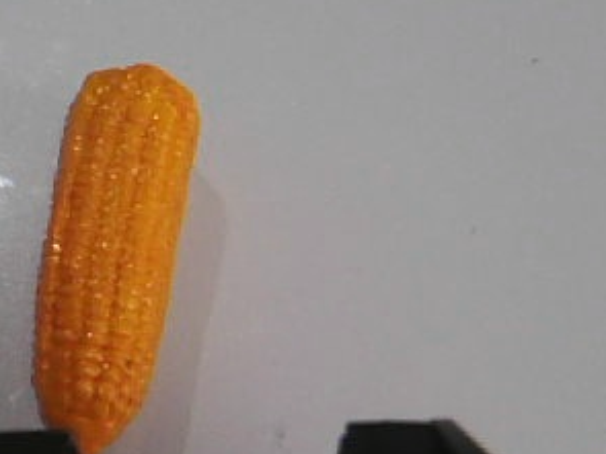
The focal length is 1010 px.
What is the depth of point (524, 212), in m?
0.371
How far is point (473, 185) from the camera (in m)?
0.376
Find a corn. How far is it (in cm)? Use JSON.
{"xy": [132, 128], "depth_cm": 33.6}
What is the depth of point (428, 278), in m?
0.357
